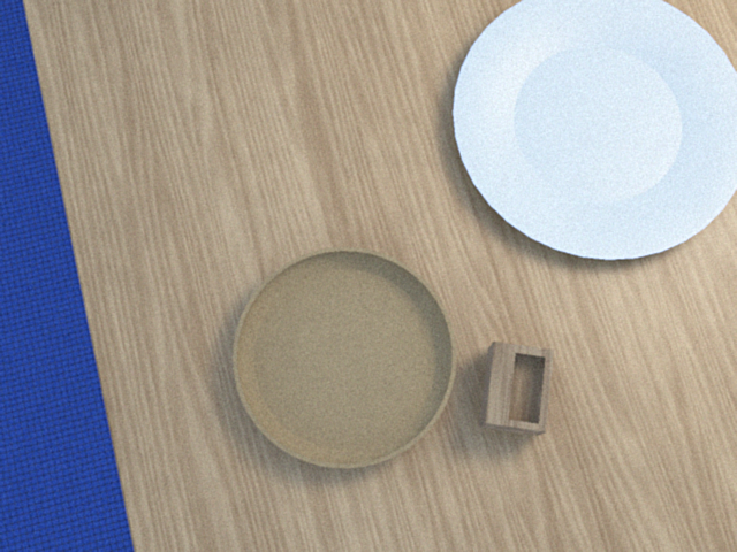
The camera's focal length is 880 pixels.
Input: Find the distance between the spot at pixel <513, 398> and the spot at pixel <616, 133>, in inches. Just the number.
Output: 10.0
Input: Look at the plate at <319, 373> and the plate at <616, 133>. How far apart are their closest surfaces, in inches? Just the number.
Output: 3.4
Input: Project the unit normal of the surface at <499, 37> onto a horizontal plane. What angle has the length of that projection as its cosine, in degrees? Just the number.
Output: 79
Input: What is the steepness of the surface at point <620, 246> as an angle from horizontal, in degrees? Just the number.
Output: 11
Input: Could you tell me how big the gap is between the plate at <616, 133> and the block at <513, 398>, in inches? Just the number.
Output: 3.4
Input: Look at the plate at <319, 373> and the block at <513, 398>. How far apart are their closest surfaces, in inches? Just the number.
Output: 1.0
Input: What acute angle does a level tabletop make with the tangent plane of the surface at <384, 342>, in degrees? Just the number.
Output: 0
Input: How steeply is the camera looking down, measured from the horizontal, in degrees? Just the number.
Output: 76
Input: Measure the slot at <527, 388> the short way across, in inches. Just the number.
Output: 0.9
